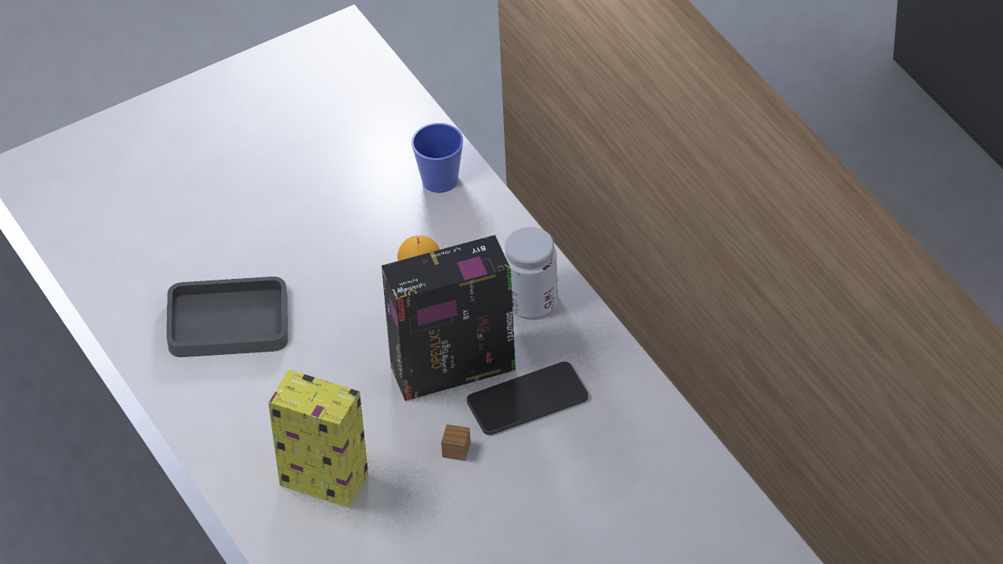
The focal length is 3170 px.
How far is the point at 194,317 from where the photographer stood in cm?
432.3

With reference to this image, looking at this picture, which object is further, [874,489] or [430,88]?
[430,88]

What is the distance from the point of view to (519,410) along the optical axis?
4186 mm

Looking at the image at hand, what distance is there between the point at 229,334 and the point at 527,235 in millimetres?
428

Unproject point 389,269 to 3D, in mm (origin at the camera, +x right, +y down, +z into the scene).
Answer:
(-145, -17, 4099)

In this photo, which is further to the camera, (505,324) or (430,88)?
(430,88)

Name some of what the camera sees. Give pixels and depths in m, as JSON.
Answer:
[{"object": "cube", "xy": [455, 442], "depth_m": 4.124}, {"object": "jar", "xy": [532, 271], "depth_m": 4.233}]

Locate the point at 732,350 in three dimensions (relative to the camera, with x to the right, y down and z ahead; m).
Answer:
(0.339, 0.101, 4.660)

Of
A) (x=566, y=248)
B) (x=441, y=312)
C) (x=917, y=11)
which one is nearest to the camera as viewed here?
(x=441, y=312)

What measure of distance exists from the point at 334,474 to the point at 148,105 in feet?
2.646

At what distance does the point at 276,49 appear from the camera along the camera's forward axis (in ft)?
15.348

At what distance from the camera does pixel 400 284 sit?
13.386 ft

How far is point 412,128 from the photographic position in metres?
4.559

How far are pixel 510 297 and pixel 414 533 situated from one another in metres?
0.334

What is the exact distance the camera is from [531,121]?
5004mm

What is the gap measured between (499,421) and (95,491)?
0.603 m

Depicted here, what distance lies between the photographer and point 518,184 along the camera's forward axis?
5174 millimetres

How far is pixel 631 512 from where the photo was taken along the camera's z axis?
407.6cm
